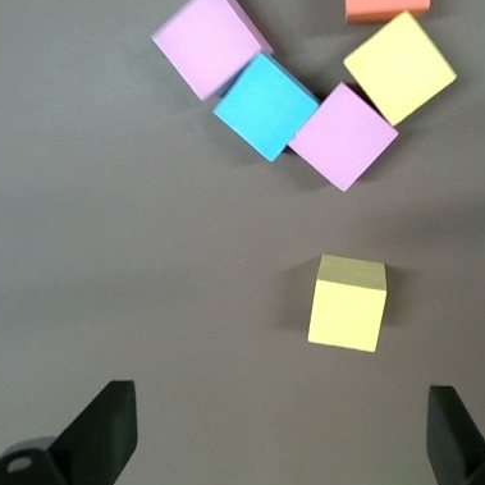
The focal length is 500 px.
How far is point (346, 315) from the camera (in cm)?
42.7
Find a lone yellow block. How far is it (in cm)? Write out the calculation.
Pixel: (349, 303)
Edge pixels: (341, 348), (355, 260)
Size in pixels = sqrt((355 - 341)^2 + (348 - 260)^2) = 89 px
Physical size ≈ 8.1 cm
Distance from the camera = focal length * physical size / size in pixels = 500 * 8.1 / 89 = 45.5 cm
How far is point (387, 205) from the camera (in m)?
0.46
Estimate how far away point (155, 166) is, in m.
0.47
